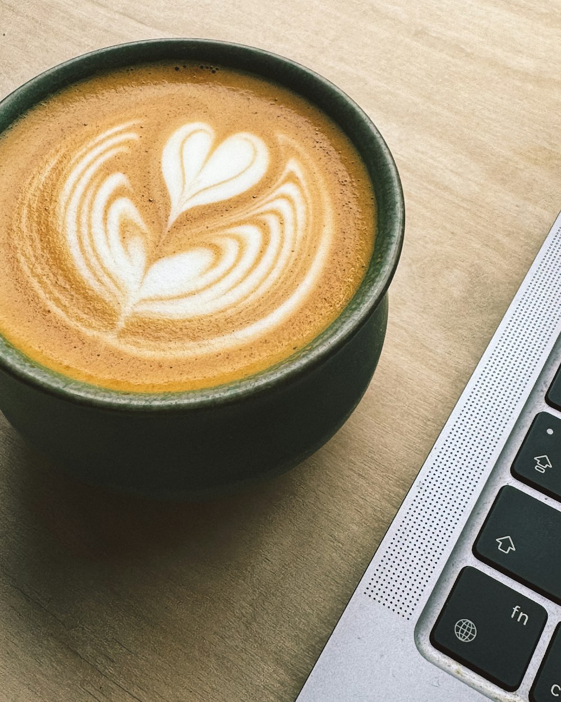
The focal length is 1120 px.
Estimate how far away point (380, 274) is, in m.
0.178
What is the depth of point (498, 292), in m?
0.228
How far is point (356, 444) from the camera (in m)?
0.210
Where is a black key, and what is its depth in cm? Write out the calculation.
Pixel: (490, 628)
Edge pixels: (453, 587), (524, 671)
Apparent size = sqrt((524 - 453)^2 + (671 - 587)^2) = 110 px
Real size ≈ 1.9 cm
Distance from the camera = focal length * real size / apparent size = 1120 * 1.9 / 110 = 19.3 cm
